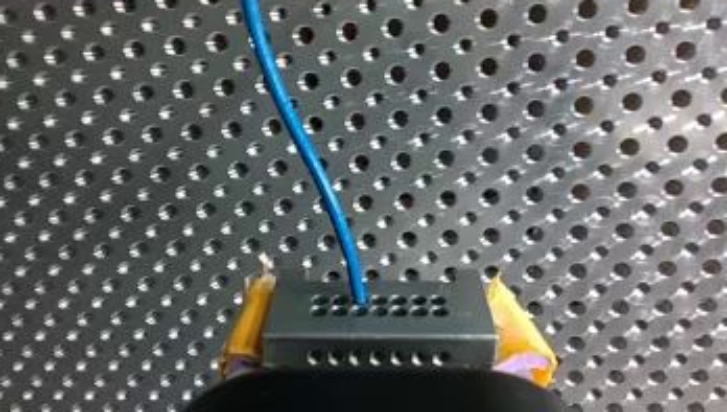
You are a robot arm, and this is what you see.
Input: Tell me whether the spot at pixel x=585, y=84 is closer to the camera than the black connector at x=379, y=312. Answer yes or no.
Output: no
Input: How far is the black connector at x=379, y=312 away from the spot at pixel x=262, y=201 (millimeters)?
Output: approx 203mm
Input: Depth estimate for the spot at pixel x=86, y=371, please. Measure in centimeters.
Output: It's roughly 36.0cm from the lens.
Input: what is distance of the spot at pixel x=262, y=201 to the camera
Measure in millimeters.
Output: Somewhere near 310mm.
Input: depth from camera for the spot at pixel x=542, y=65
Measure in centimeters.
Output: Looks like 27.4cm.
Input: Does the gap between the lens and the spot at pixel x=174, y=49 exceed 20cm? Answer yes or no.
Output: yes
